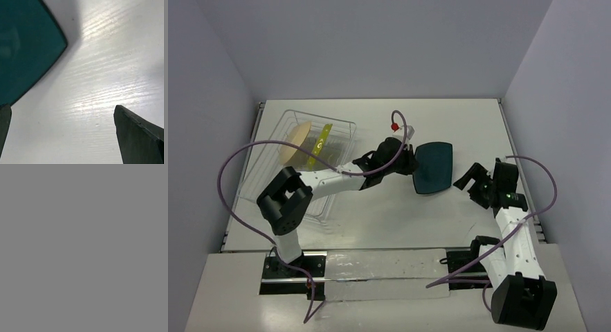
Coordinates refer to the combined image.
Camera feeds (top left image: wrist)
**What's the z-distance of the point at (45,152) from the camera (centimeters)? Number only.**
30.4

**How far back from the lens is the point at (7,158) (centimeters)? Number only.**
36.2

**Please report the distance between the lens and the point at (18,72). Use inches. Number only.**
9.1

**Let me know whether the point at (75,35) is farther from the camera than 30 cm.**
nope

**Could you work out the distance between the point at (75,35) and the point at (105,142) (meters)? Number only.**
0.135

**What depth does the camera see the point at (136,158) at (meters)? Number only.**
0.100

